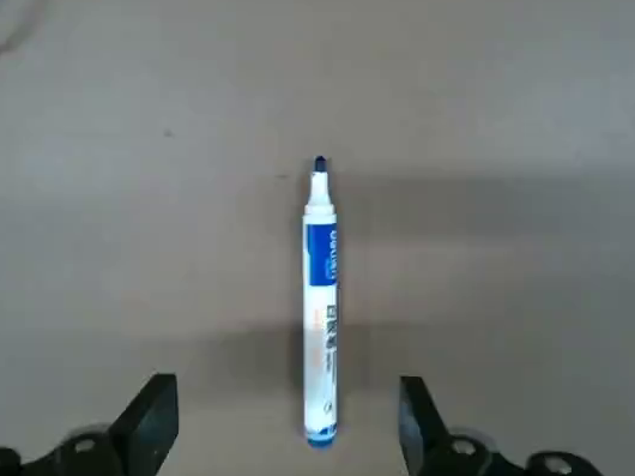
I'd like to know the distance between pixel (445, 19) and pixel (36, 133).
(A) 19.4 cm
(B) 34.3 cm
A
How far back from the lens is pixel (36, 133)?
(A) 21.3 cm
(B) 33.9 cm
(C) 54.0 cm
A
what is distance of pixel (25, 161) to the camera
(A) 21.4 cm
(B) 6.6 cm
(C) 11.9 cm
A
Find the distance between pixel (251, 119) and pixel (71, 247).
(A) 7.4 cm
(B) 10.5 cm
B
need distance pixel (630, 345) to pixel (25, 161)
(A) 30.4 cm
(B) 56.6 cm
A
